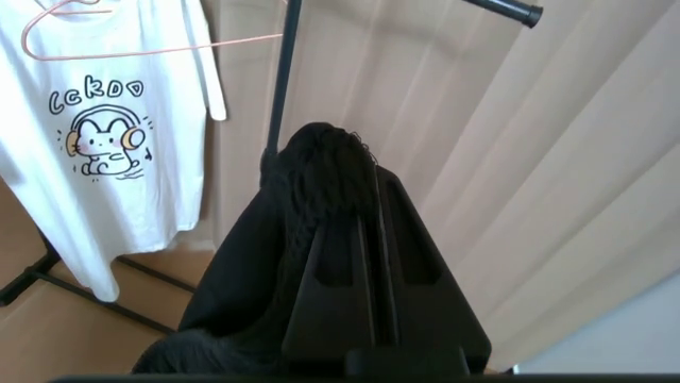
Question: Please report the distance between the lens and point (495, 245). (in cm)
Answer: 97.1

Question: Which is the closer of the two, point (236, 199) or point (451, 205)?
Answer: point (451, 205)

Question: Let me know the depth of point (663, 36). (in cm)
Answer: 57.8

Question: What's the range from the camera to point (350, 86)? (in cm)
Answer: 80.5

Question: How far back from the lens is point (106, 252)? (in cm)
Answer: 86.8

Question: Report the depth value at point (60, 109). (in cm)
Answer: 61.8

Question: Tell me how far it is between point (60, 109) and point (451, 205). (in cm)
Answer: 88.2

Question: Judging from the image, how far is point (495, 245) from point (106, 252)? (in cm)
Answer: 103.5

